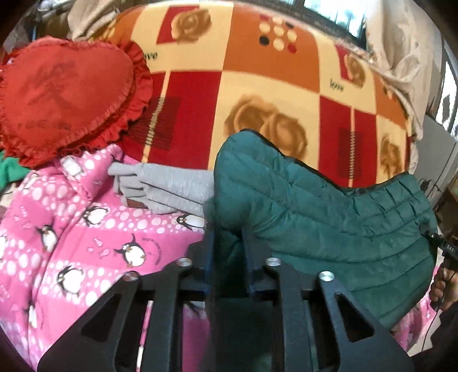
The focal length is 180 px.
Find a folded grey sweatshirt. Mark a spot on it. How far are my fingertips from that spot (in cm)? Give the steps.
Where the fingertips would meet: at (226, 233), depth ~ 13.1 cm
Folded grey sweatshirt: at (169, 191), depth ~ 28.5 cm
Forward = object depth - fingertip depth = 28.5 - 13.1 = 15.4 cm
Right of the fingertips ~ -9.6 cm
Down from the fingertips ~ -2.8 cm
Total distance = sqrt(forward**2 + right**2 + down**2) = sqrt(15.4**2 + (-9.6)**2 + (-2.8)**2) = 18.4 cm
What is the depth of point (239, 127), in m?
0.369
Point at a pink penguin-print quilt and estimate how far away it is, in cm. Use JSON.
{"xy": [85, 237], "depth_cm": 21.5}
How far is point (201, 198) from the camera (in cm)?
30.1
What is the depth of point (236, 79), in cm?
35.4
